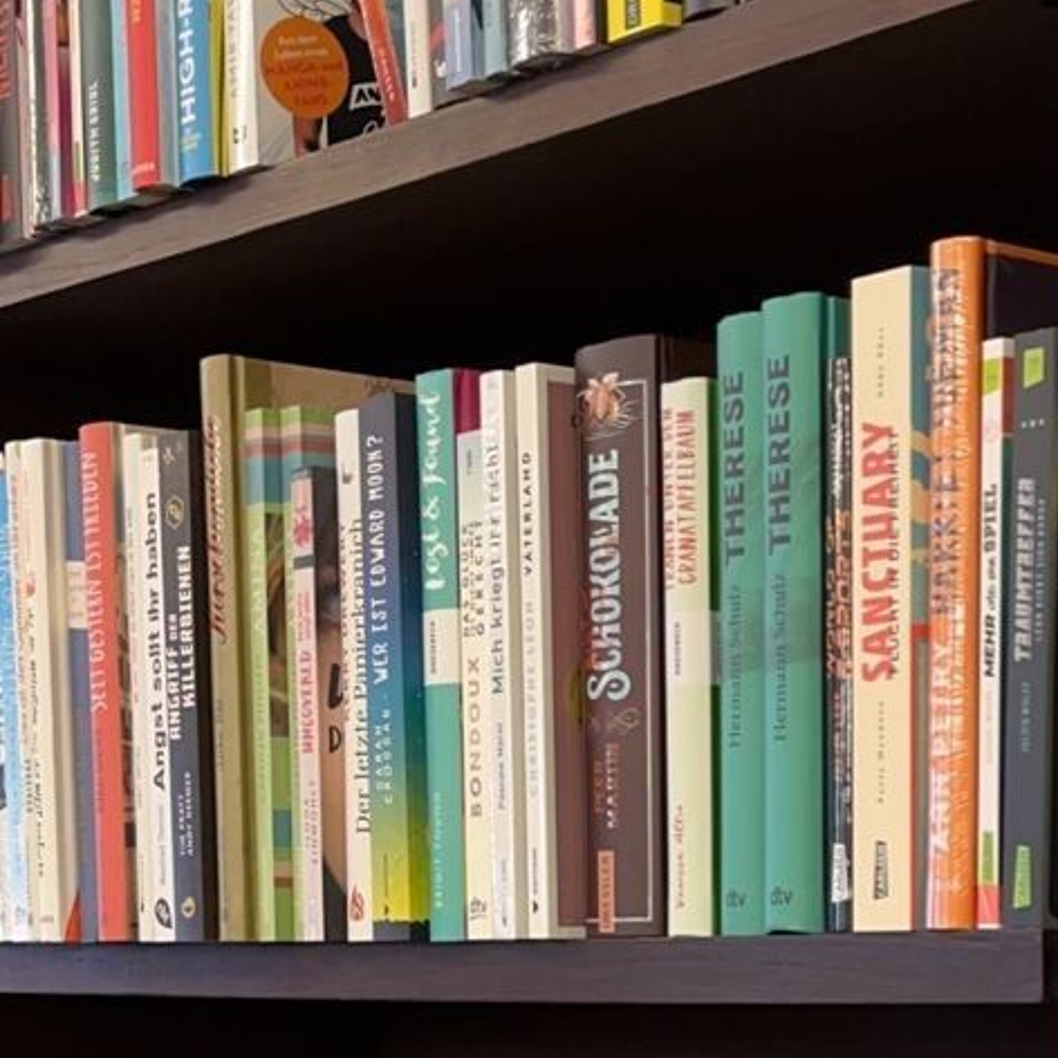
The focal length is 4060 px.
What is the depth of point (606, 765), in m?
1.394
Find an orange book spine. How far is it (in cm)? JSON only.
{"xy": [953, 579], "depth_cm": 126.4}
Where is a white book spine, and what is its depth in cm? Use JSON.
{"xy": [886, 597], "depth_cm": 128.7}
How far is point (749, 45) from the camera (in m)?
1.295
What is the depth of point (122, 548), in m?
1.598
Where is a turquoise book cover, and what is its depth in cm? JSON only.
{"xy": [794, 604], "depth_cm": 132.2}
